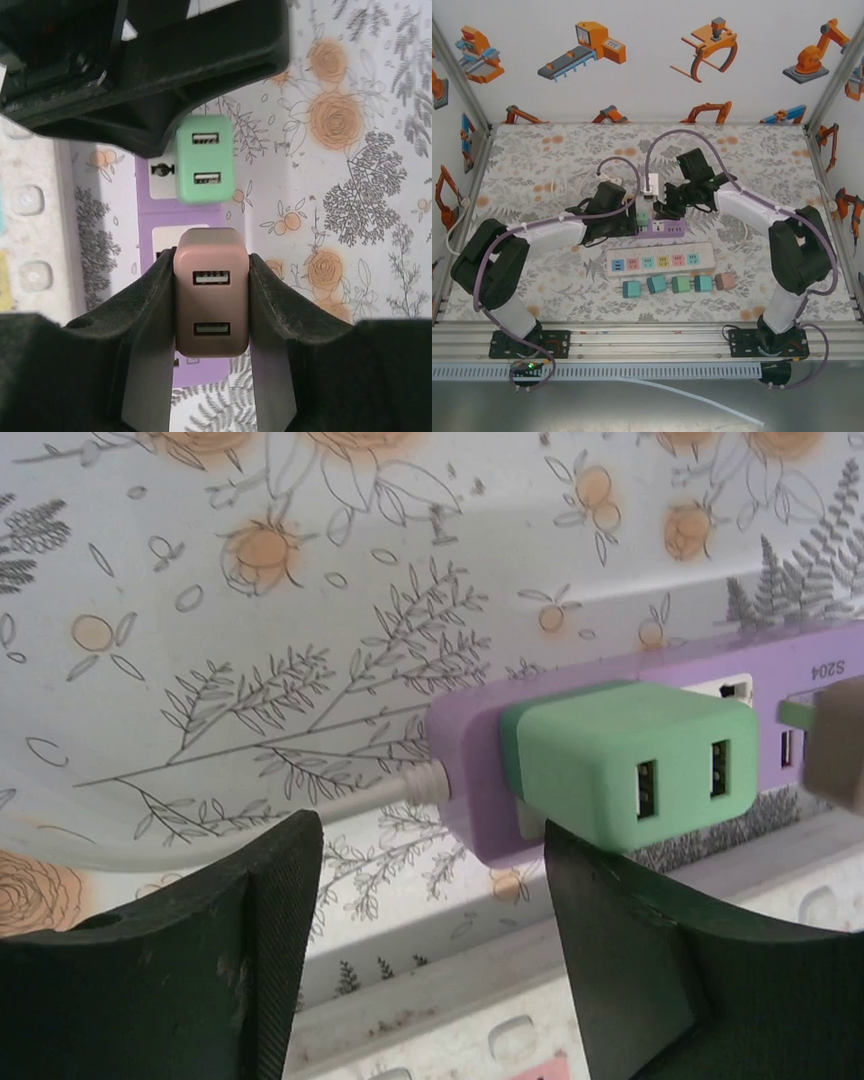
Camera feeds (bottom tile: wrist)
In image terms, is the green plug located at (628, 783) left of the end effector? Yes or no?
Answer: No
